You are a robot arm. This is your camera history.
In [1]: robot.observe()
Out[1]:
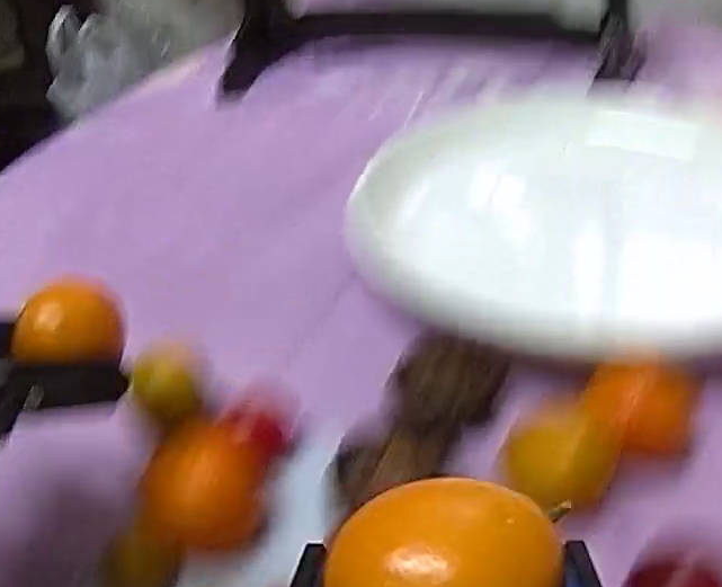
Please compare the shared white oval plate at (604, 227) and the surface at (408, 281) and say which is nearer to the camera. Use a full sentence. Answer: Measured from the camera, the closer of the shared white oval plate at (604, 227) and the surface at (408, 281) is the surface at (408, 281).
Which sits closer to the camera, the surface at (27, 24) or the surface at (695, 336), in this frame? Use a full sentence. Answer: Comparing how far the surface at (27, 24) and the surface at (695, 336) are from the camera, the nearer is the surface at (695, 336).
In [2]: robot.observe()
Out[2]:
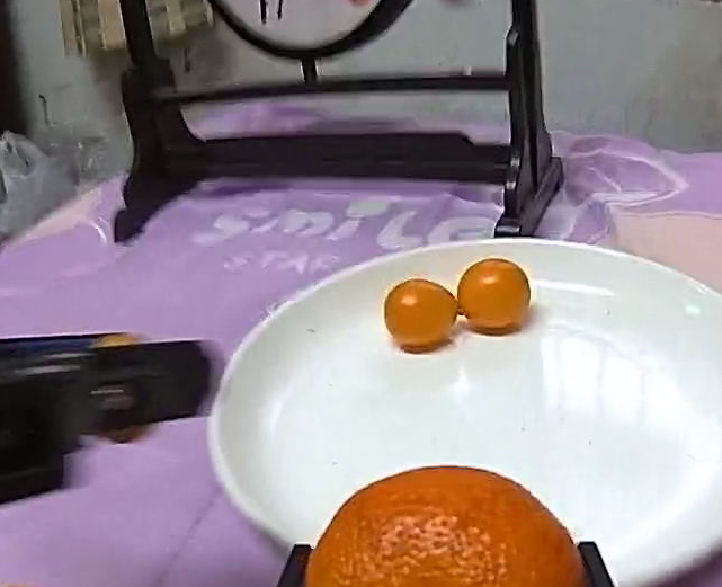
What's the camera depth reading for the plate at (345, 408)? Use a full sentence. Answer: In this image, the depth of the plate at (345, 408) is roughly 33.4 cm.
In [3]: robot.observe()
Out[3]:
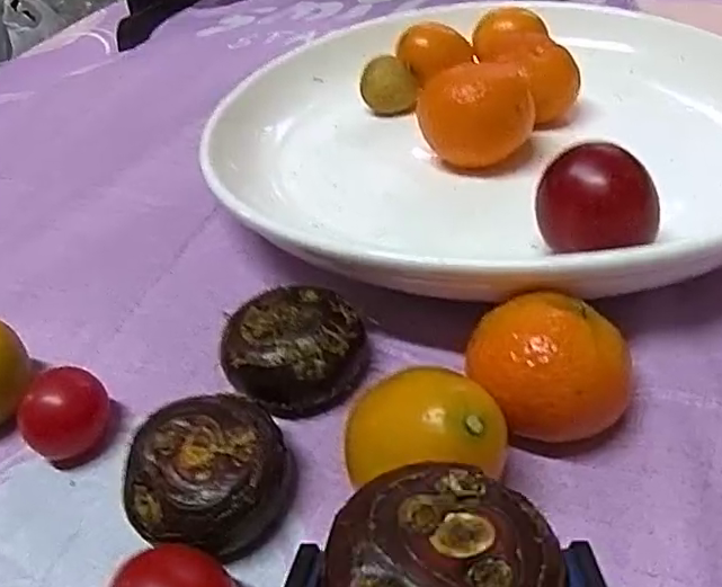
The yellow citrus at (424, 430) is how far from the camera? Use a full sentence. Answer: From the lens, the yellow citrus at (424, 430) is about 14.7 cm away.
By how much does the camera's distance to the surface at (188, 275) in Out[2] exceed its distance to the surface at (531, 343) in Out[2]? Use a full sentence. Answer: The front-to-back separation from the surface at (531, 343) in Out[2] back to the surface at (188, 275) in Out[2] is 12.8 cm.
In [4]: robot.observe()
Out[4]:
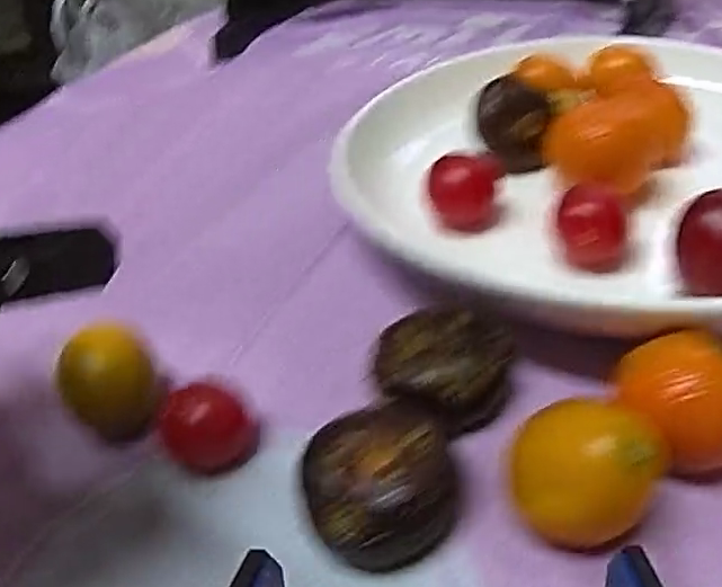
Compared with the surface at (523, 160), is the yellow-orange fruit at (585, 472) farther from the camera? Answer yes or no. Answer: No
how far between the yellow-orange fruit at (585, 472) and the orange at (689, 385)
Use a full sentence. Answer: As the crow flies, the yellow-orange fruit at (585, 472) to the orange at (689, 385) is 4.1 cm.
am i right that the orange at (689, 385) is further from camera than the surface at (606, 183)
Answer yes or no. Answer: No
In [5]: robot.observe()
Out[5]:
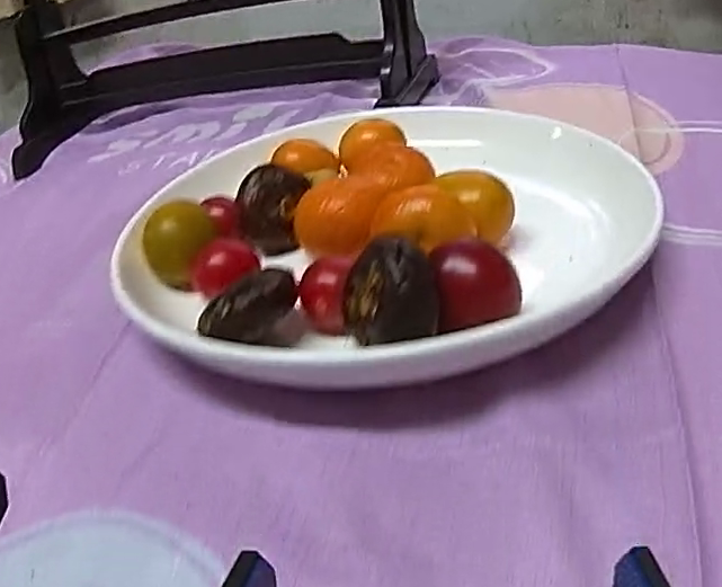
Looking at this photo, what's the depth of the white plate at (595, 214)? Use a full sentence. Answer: From the lens, the white plate at (595, 214) is about 32.6 cm away.
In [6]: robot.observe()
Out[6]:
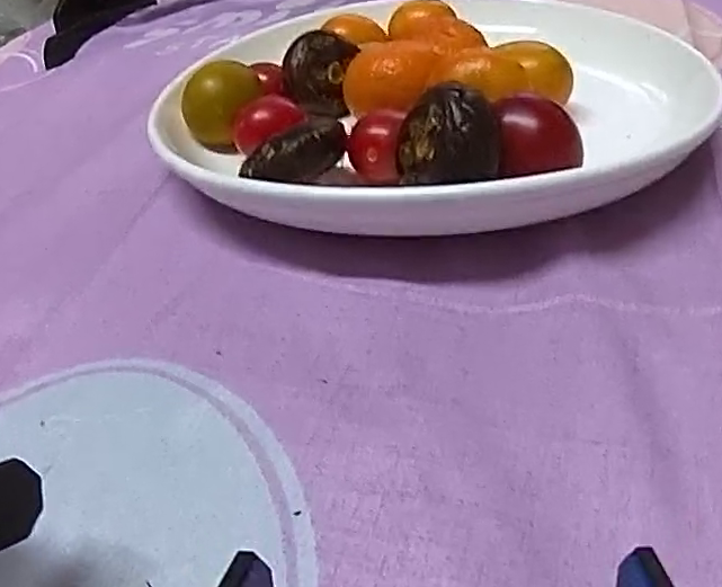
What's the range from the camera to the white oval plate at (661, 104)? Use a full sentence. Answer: Relative to the camera, the white oval plate at (661, 104) sits at a depth of 29.2 cm.
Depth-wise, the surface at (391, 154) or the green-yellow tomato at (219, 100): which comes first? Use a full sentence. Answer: Of the two, the surface at (391, 154) and the green-yellow tomato at (219, 100), the one nearest the camera is the surface at (391, 154).
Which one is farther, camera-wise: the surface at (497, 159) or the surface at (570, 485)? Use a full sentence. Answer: Measured from the camera, the farther of the surface at (497, 159) and the surface at (570, 485) is the surface at (497, 159).
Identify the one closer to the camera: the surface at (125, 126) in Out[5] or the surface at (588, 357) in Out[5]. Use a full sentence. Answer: Of the two, the surface at (125, 126) in Out[5] and the surface at (588, 357) in Out[5], the one nearest the camera is the surface at (588, 357) in Out[5].
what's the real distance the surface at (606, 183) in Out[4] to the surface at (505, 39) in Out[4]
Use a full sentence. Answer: The 3D distance between the surface at (606, 183) in Out[4] and the surface at (505, 39) in Out[4] comes to 23.9 cm.
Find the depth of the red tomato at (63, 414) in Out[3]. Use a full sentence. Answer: From the lens, the red tomato at (63, 414) in Out[3] is about 19.3 cm away.
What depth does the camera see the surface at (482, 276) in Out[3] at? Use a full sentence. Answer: The camera is separated from the surface at (482, 276) in Out[3] by 18.0 cm.
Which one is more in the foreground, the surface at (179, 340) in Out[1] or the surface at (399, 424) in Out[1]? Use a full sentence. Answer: Checking the surface at (179, 340) in Out[1] against the surface at (399, 424) in Out[1], the one with less depth is the surface at (399, 424) in Out[1].
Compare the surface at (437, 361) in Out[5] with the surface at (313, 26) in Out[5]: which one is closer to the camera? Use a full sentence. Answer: From the camera's viewpoint, the closer of the surface at (437, 361) in Out[5] and the surface at (313, 26) in Out[5] is the surface at (437, 361) in Out[5].
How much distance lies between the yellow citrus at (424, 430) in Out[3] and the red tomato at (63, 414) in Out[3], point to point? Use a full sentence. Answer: The straight-line distance between the yellow citrus at (424, 430) in Out[3] and the red tomato at (63, 414) in Out[3] is 11.4 cm.
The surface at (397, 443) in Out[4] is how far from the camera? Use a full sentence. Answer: From where the picture was taken, the surface at (397, 443) in Out[4] is about 17.6 cm away.
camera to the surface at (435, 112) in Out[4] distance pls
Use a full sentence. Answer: From where the picture was taken, the surface at (435, 112) in Out[4] is about 35.3 cm away.
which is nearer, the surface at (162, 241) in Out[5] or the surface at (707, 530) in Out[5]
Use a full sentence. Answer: Out of the surface at (162, 241) in Out[5] and the surface at (707, 530) in Out[5], closest to the camera is the surface at (707, 530) in Out[5].
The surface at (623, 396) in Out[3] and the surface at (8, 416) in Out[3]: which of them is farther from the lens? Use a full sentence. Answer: Looking at the surface at (623, 396) in Out[3] and the surface at (8, 416) in Out[3], the one further back is the surface at (8, 416) in Out[3].
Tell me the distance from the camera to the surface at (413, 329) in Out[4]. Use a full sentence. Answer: The distance from the camera to the surface at (413, 329) in Out[4] comes out to 21.4 cm.
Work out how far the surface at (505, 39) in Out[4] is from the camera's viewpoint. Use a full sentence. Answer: The distance from the camera to the surface at (505, 39) in Out[4] comes out to 45.8 cm.
